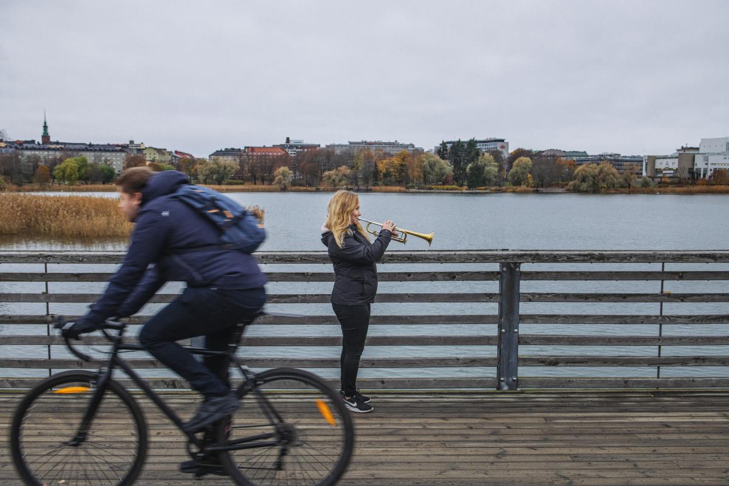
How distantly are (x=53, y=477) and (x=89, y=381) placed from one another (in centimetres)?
60

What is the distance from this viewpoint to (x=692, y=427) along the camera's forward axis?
4.51 m

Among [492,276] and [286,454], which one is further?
[492,276]

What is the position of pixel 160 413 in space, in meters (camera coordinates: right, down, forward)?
(-1.58, 1.32, 4.79)

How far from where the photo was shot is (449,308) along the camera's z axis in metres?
14.1

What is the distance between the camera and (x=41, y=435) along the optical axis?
329cm

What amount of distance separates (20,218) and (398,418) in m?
25.2

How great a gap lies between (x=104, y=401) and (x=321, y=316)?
2308 mm

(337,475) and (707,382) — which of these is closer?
(337,475)

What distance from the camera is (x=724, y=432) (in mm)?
4402

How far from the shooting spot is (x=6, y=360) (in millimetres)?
5320

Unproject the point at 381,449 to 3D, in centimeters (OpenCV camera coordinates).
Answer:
(11, 138, 412)

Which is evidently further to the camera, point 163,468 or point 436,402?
point 436,402

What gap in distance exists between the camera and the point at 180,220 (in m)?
2.97

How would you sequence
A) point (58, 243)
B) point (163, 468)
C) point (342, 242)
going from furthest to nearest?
point (58, 243) → point (342, 242) → point (163, 468)

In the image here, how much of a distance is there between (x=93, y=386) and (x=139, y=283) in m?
0.65

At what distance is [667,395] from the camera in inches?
208

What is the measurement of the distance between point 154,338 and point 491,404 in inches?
118

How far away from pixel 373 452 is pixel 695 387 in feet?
10.1

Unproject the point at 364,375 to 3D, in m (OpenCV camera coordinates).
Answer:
(0.00, 2.07, 9.62)

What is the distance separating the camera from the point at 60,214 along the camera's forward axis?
25469mm

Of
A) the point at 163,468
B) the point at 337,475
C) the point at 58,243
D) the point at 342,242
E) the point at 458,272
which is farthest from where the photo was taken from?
the point at 58,243

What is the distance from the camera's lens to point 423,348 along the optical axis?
37.8 feet
